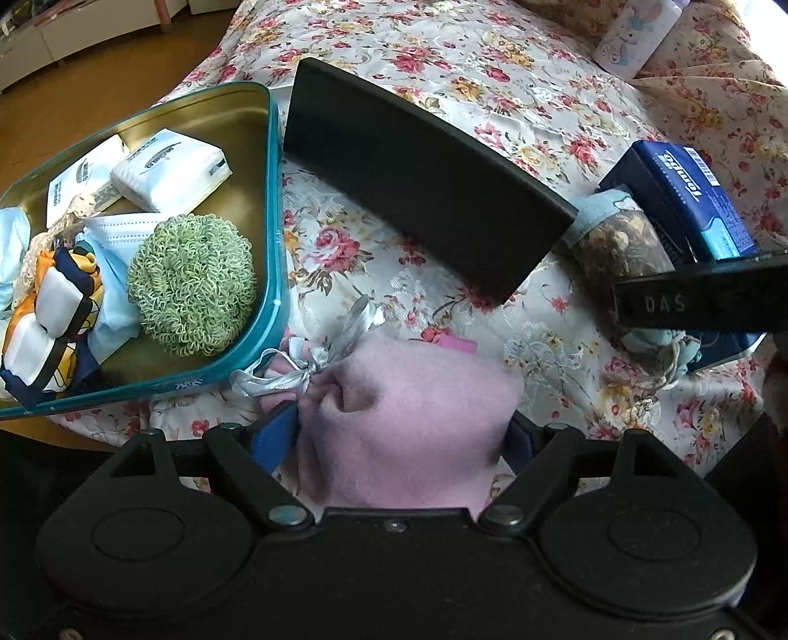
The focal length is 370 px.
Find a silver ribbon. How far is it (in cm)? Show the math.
Location: (365, 316)
Endpoints: (242, 395), (383, 317)
Apparent size = sqrt((383 - 242)^2 + (395 - 317)^2) = 161 px
Actual size: about 7.4 cm
Depth = focal length * actual size / apparent size = 370 * 7.4 / 161 = 17.0 cm
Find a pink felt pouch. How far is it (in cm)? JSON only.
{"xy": [403, 425], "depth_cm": 11.7}
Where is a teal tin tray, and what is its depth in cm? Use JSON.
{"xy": [236, 116], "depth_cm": 22.3}
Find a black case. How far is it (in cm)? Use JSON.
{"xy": [474, 209], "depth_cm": 16.4}
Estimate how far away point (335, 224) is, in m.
0.202
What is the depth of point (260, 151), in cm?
21.4
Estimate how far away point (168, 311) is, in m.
0.131
